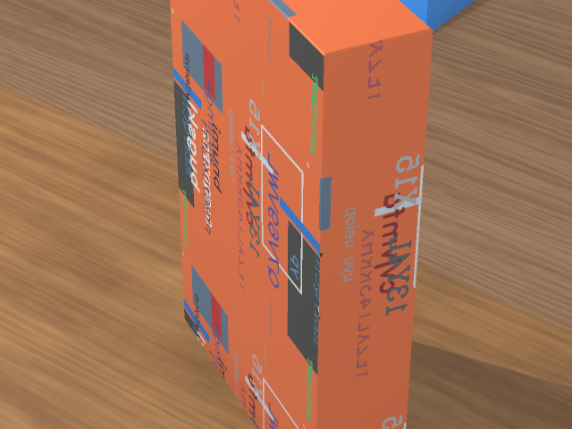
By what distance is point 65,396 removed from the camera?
922 millimetres

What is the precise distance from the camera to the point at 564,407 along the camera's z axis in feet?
3.002

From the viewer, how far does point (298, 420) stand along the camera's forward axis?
82.9cm

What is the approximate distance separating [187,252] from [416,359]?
6.23 inches

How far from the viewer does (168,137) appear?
7.851 feet

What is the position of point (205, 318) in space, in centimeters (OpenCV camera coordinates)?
(-5.0, 6.4, 93.9)

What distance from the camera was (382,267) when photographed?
2.498 feet

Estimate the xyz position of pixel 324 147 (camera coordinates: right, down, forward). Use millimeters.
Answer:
(18, -31, 702)

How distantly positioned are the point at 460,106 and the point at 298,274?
1.733 meters

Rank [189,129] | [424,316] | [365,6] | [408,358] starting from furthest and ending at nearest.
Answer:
[424,316]
[189,129]
[408,358]
[365,6]

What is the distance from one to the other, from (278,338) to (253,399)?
0.264 ft

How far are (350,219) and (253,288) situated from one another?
0.407ft

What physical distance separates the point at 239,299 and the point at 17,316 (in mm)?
186

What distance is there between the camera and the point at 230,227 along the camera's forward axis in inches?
33.51

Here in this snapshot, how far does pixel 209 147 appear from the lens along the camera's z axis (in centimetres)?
84.9

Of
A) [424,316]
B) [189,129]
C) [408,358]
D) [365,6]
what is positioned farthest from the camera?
[424,316]

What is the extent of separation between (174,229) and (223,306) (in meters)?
0.173

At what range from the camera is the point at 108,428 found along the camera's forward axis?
2.951 ft

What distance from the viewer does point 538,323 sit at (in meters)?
0.979

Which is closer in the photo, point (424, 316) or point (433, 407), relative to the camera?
point (433, 407)

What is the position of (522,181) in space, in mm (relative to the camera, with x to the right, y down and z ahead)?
(357, -49, 2296)
